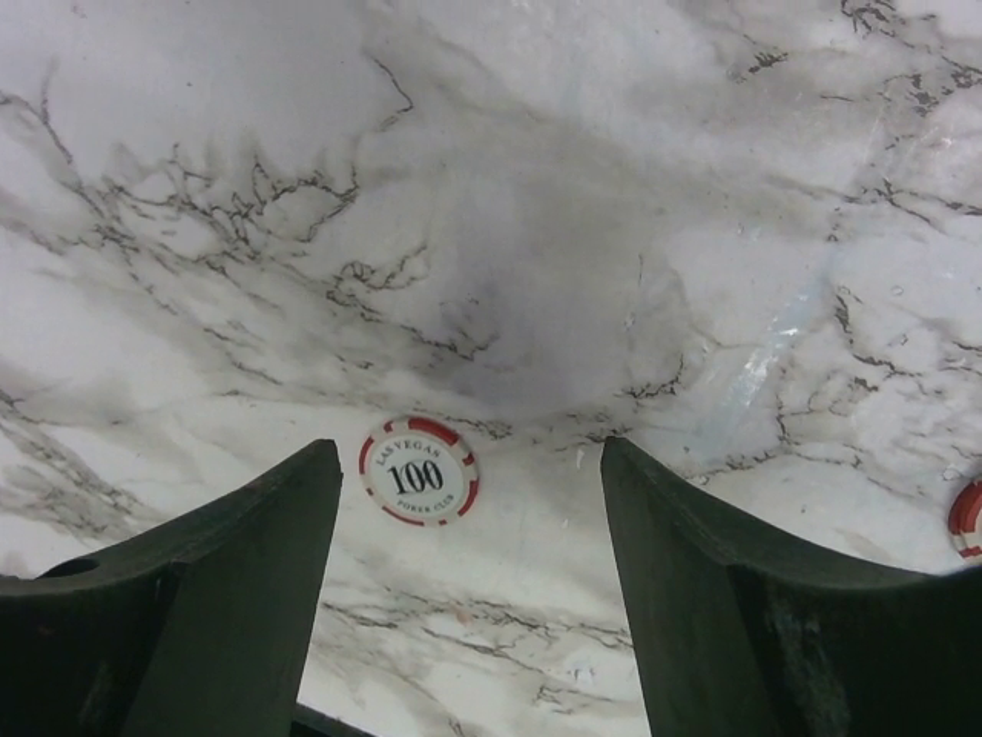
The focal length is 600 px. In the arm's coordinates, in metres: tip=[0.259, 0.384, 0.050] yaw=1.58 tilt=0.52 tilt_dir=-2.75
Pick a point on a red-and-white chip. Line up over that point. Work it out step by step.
Red-and-white chip: at (418, 470)
Going straight down, the gripper lands at: (499, 393)
Gap right in the image ≈ -0.028 m
Gap up in the image ≈ -0.030 m
Image right, in the arm's axes = (cos(yaw), sin(yaw)) = (cos(1.58), sin(1.58)) = (-0.009, 1.000)
Image up, in the arm's axes = (-sin(yaw), cos(yaw)) = (-1.000, -0.009)
Move = gap right × image right + gap up × image up = -0.028 × (-0.009, 1.000) + (-0.030) × (-1.000, -0.009) = (0.030, -0.028) m
Goal = tip + move = (0.259, 0.384) + (0.030, -0.028) = (0.289, 0.356) m
Length of the move = √(0.030² + (-0.028)²) = 0.041 m
Lined up already (within 0.02 m)? 0.041 ≥ 0.02, so no
